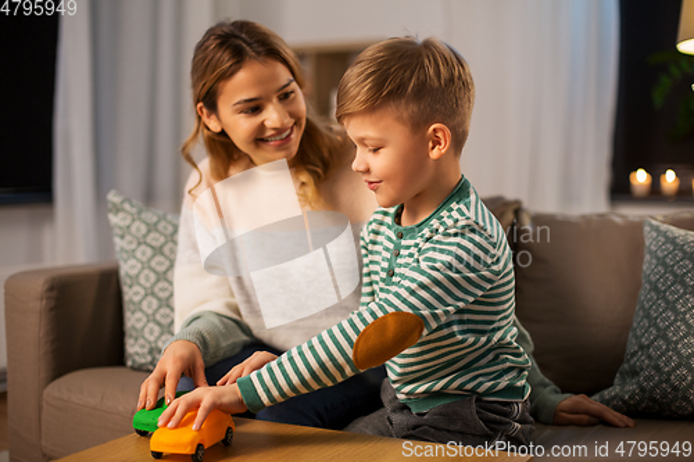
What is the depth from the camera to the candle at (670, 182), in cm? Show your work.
Opposite edges: (669, 169), (669, 196)
Real size parallel to the image plane ~ 10.9 cm
Apparent size = 196 - 169 = 27 px
Focal length ~ 630 px
Depth = focal length * real size / apparent size = 630 * 10.9 / 27 = 254.3 cm
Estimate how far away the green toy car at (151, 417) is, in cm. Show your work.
Opposite edges: (181, 391), (142, 436)
Real size parallel to the image plane ~ 6.9 cm
Apparent size = sqrt((181 - 142)**2 + (436 - 391)**2) = 60 px
Depth = focal length * real size / apparent size = 630 * 6.9 / 60 = 72.5 cm
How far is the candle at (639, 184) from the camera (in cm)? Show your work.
Opposite edges: (640, 168), (640, 197)
Real size parallel to the image plane ~ 12.2 cm
Apparent size = 197 - 168 = 29 px
Depth = focal length * real size / apparent size = 630 * 12.2 / 29 = 265.0 cm
